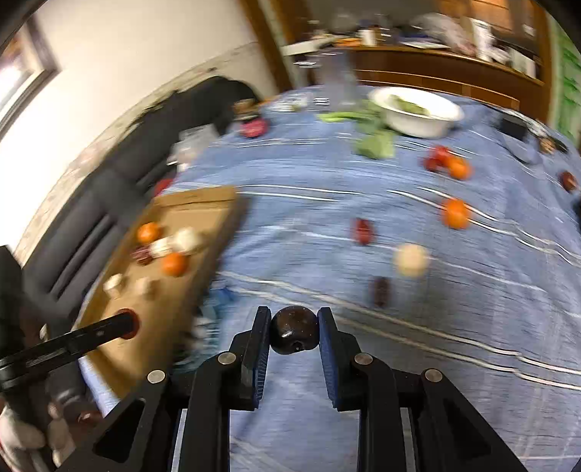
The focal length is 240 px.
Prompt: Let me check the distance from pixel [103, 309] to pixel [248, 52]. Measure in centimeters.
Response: Somewhere around 173 cm.

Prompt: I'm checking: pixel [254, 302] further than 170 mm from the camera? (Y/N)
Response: Y

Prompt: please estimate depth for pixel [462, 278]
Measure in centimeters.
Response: Around 17 cm.

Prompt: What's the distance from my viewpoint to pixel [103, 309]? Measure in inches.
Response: 11 in or so.

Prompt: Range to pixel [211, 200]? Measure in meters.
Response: The depth is 0.34 m.

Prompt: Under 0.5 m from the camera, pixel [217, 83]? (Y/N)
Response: N

